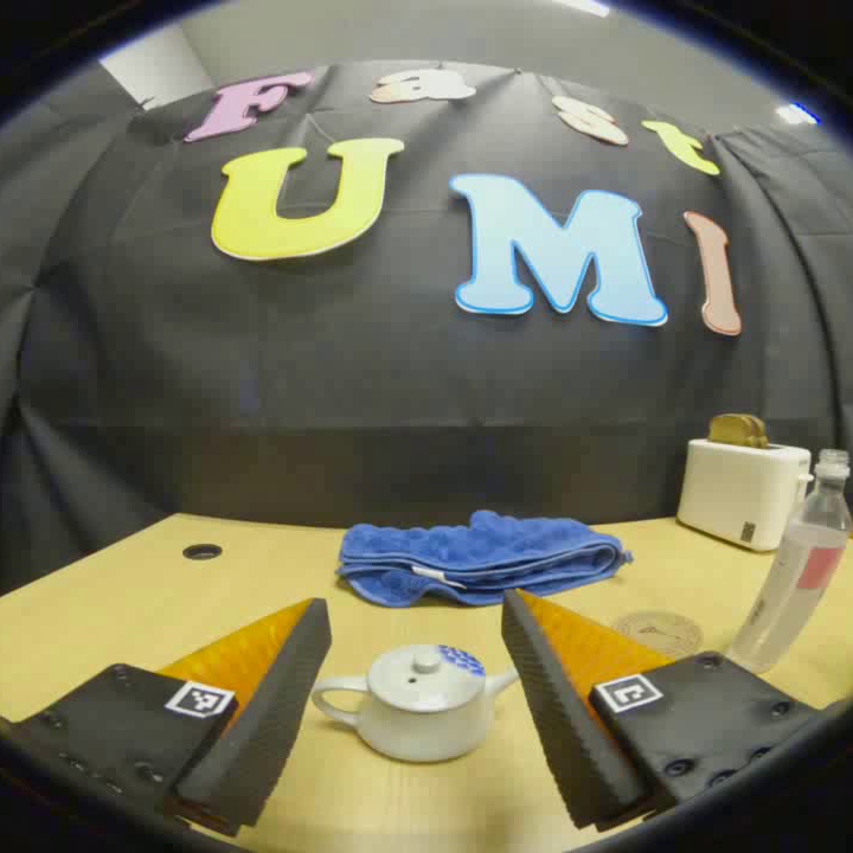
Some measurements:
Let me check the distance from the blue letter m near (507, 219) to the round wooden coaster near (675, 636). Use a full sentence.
The vector from the blue letter m near (507, 219) to the round wooden coaster near (675, 636) has a length of 27.7 inches.
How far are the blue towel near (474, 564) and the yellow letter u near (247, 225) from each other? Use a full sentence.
The yellow letter u near (247, 225) lies at a distance from the blue towel near (474, 564) of about 27.1 inches.
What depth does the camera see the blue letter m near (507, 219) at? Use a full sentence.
Seen from the camera, the blue letter m near (507, 219) lies at a depth of 21.3 inches.
